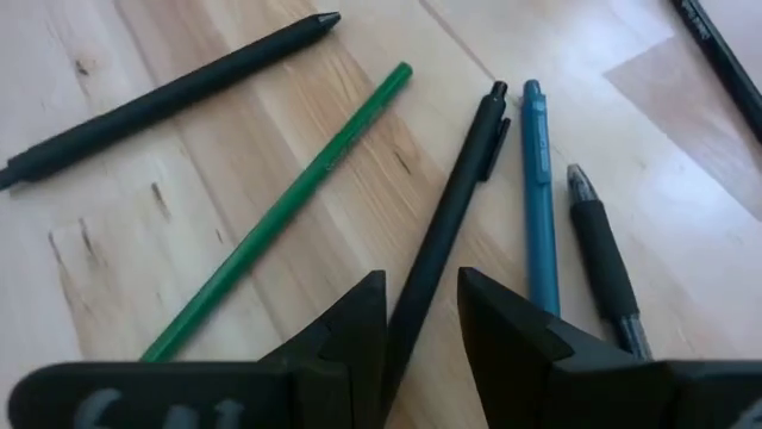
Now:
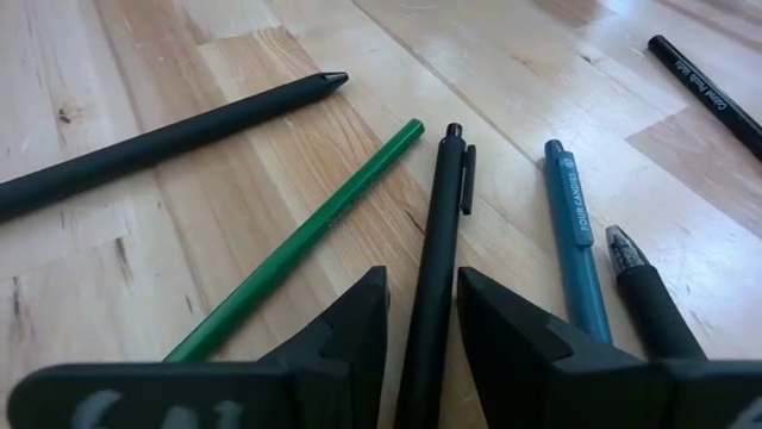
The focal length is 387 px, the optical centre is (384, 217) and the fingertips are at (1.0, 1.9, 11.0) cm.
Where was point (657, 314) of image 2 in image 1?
[597, 241]
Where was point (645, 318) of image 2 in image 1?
[588, 244]
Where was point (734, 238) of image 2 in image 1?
[682, 172]
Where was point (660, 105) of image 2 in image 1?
[645, 34]
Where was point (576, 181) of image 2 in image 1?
[544, 124]
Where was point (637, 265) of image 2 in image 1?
[588, 199]
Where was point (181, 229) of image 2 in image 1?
[203, 173]
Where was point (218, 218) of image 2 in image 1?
[234, 163]
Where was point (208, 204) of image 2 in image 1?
[224, 151]
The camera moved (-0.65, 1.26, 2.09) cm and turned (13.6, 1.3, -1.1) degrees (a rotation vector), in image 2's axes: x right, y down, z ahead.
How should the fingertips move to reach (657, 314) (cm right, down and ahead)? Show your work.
Same point in image 1: (597, 241)
Lens distortion: small
With the camera's turn undone = (597, 241) rotated by (-13.6, -1.3, 1.1) degrees = (594, 340)
Parallax in x = 594 - 657 = -63 px
Pixels from centre = 594 - 384 = 210 px
Depth = (focal length × move right - pixels from centre × move ahead) / parallax = (387 × (-0.65) - 210 × 2.09) / (-63) = (-251.55 - 438.9) / (-63) = -690.45 / (-63) = 11.0 cm
Right of the camera = (x - centre x) × depth / focal length = (657 - 384) × 11.0 / 387 = 7.8 cm
Down from the camera = (y - centre y) × depth / focal length = (314 - 217) × 11.0 / 387 = 2.8 cm
From the fingertips = (right, down, depth) - fingertips = (7.8, 2.8, 11.0) - (1.0, 1.9, 11.0) = (6.8, 0.9, 0.0) cm
Between the fingers? no
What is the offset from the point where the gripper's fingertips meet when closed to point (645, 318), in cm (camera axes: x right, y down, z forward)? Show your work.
Same point in image 1: (588, 244)
Lens distortion: small
With the camera's turn undone = (588, 244) rotated by (-13.6, -1.3, 1.1) degrees = (585, 343)
Parallax in x = 585 - 645 = -60 px
Pixels from centre = 585 - 384 = 201 px
Depth = (focal length × move right - pixels from centre × move ahead) / parallax = (387 × (-0.65) - 201 × 2.09) / (-60) = (-251.55 - 420.09) / (-60) = -671.64 / (-60) = 11.2 cm
Right of the camera ≈ 7.7 cm
Down from the camera ≈ 3.0 cm
From the fingertips = (right, down, depth) - fingertips = (7.7, 3.0, 11.2) - (1.0, 1.9, 11.0) = (6.7, 1.1, 0.2) cm
Between the fingers? no
